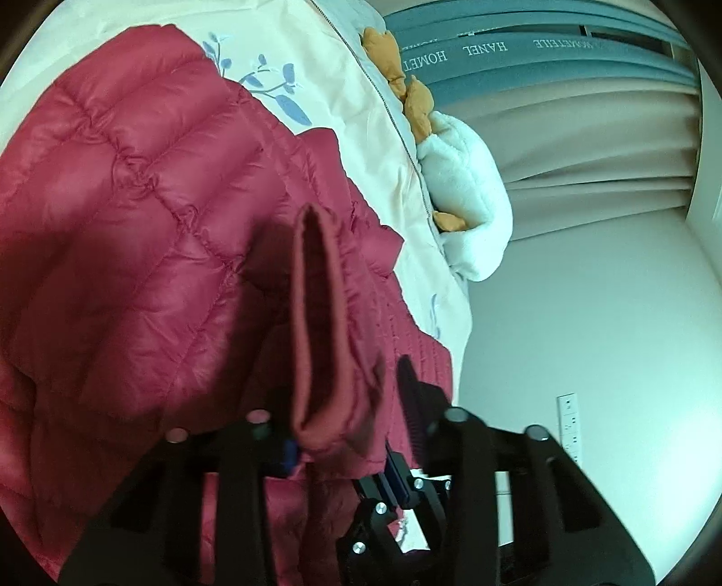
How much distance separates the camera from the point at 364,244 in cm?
29.1

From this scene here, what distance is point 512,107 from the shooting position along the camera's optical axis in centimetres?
83.6

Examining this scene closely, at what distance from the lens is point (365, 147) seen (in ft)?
1.310

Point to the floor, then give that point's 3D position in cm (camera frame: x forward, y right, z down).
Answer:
(587, 315), at (98.2, 108.3, 10.2)

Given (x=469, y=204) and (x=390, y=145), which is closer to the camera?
(x=390, y=145)

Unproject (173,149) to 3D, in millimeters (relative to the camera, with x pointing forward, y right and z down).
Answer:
(88, -79, -62)

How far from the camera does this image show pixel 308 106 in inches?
11.80

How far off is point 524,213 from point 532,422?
102.9 centimetres

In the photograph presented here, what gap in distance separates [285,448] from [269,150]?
176mm

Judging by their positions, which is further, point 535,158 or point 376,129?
point 535,158

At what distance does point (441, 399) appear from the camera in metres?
0.093

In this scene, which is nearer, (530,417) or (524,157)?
(530,417)

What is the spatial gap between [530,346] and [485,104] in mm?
1072

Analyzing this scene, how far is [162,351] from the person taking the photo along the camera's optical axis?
0.299ft

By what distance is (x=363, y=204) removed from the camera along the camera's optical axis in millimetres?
301

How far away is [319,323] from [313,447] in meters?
0.046

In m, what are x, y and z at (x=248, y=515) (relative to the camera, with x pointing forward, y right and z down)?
(0.044, -0.025, 0.050)

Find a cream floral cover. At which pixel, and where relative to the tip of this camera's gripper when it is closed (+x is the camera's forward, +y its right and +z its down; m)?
(343, 89), offset (0.196, -0.022, -0.333)

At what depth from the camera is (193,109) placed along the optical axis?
0.092m
